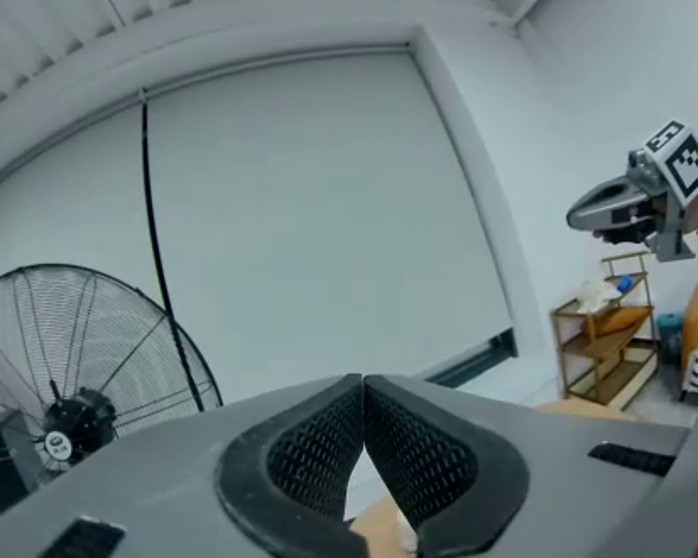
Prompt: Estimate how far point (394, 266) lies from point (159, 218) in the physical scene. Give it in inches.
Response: Straight line: 47.6 in.

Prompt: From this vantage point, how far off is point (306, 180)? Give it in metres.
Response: 1.210 m.

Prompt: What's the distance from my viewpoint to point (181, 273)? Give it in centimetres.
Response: Roughly 110.8 cm.

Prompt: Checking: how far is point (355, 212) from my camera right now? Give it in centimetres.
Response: Point (355, 212) sits about 124.8 cm away.

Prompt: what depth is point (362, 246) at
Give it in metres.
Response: 1.250 m or so.

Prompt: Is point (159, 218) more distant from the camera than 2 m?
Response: nope

